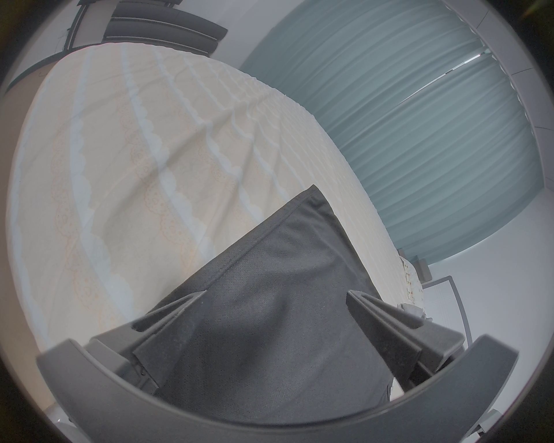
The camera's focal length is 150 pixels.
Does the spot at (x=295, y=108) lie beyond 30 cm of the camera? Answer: Yes.
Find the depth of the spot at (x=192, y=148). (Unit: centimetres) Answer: 14.8 cm.
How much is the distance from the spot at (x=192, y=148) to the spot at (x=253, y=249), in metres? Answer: 0.132 m.
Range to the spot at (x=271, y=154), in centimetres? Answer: 26.2 cm.
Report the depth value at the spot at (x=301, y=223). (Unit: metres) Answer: 0.219 m.
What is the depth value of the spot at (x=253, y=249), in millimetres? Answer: 148 mm.
